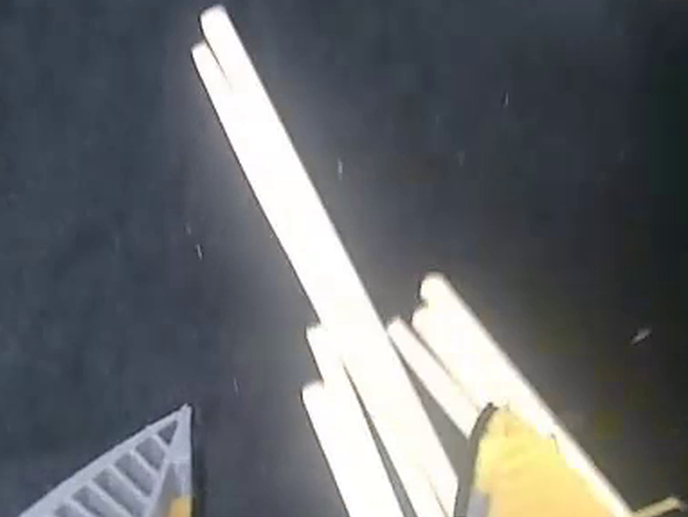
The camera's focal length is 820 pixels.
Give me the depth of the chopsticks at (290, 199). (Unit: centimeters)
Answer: 18.0 centimeters.
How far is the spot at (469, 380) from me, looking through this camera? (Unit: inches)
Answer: 7.4 inches.
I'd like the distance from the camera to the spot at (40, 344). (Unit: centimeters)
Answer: 18.1 centimeters.
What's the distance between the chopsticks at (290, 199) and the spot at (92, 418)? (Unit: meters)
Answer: 0.068 meters.
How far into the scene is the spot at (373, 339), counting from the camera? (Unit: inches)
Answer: 7.3 inches.
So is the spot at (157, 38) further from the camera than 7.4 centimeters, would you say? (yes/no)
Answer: Yes.
